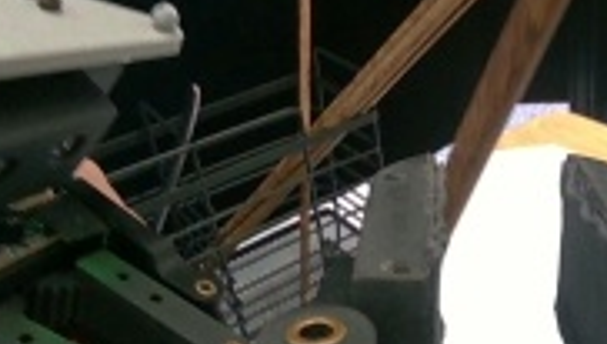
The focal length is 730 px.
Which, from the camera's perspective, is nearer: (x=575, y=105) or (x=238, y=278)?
(x=238, y=278)

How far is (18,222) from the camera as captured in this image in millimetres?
179

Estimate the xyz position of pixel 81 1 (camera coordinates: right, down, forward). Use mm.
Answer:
(-47, -37, 169)

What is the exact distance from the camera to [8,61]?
0.457 ft

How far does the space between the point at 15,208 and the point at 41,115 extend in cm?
3.6

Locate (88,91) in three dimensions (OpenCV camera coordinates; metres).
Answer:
(-0.045, -0.017, 0.167)

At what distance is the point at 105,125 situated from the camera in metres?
0.172

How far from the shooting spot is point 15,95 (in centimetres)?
15.5

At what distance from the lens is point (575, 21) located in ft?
4.920

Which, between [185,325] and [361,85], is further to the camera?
[361,85]

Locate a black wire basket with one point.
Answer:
(268,141)

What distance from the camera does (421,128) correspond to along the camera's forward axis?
1.578 m

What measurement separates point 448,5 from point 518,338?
0.625 feet

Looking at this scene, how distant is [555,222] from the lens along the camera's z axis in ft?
1.596

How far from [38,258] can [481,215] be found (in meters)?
0.388

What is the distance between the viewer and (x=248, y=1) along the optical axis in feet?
4.082

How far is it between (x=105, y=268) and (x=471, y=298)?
30.2 cm
